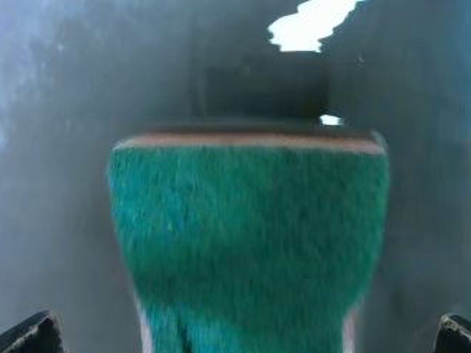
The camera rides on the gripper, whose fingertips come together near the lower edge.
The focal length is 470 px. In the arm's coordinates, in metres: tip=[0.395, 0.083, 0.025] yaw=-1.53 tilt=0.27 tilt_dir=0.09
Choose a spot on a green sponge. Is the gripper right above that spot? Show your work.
Green sponge: pixel (247, 211)
Where the gripper would land: (244, 339)
Error right in the image ≈ 0.000 m
Error up in the image ≈ 0.028 m
Image right, in the arm's axes = (cos(yaw), sin(yaw)) = (cos(-1.53), sin(-1.53)) = (0.041, -0.999)
Image up, in the arm's axes = (-sin(yaw), cos(yaw)) = (0.999, 0.041)
Move = error right × image right + error up × image up = 0.000 × (0.041, -0.999) + 0.028 × (0.999, 0.041) = (0.028, 0.001) m
Goal = tip + move = (0.395, 0.083) + (0.028, 0.001) = (0.423, 0.084) m
Length of the move = √(0.028² + 0.001²) = 0.028 m
Lined up (within 0.02 m)? 0.028 ≥ 0.02, so no
